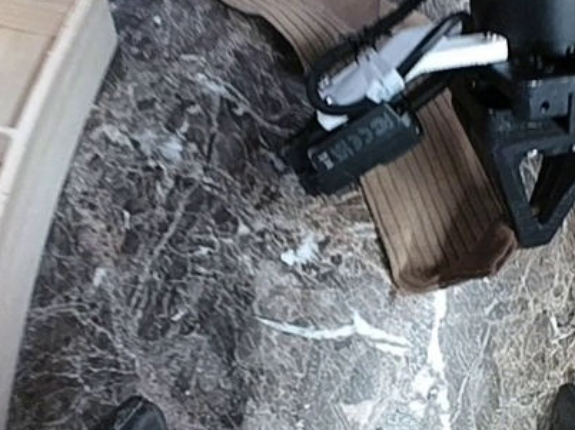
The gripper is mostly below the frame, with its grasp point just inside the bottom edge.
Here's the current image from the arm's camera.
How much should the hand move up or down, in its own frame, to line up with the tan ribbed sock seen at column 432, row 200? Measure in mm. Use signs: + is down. 31
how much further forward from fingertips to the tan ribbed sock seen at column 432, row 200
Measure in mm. 160
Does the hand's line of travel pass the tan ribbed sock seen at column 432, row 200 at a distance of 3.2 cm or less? No.
